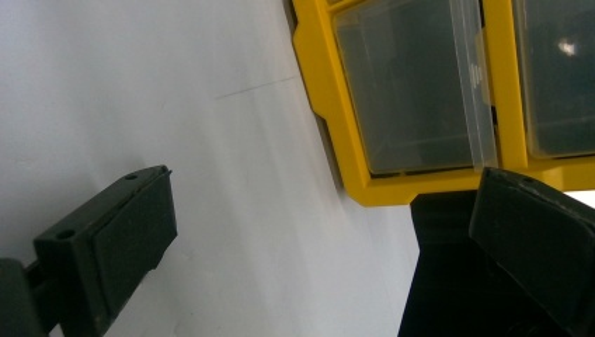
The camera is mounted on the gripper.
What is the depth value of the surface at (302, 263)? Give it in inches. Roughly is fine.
7 in
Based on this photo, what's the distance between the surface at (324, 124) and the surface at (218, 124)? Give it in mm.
106 mm
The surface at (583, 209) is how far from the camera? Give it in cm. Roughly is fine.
7 cm
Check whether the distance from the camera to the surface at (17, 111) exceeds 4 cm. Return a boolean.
true
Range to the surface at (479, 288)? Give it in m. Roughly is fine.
1.08 m
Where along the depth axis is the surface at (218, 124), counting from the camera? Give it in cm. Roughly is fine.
14 cm
